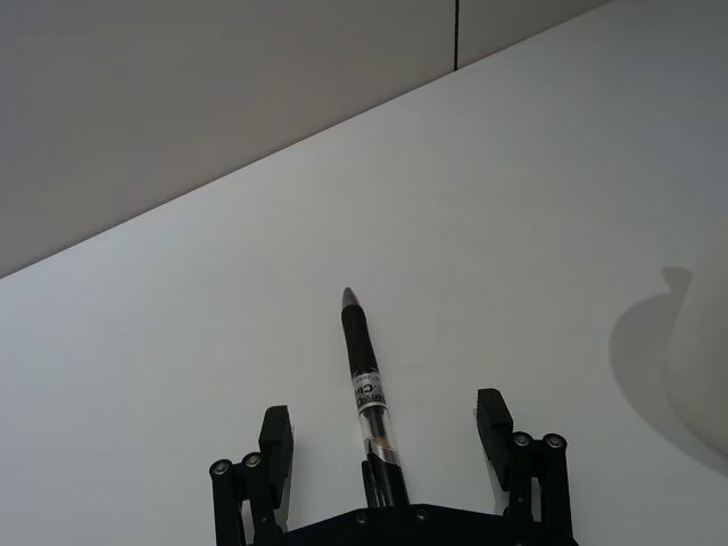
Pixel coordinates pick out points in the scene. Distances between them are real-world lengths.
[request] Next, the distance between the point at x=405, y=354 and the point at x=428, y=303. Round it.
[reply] 3 centimeters
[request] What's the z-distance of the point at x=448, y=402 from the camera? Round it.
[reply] 20 centimeters
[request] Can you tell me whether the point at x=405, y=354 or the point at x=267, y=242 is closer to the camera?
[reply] the point at x=405, y=354
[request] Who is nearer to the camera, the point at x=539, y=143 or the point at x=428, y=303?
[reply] the point at x=428, y=303
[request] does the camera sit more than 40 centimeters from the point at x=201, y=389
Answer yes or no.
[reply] no
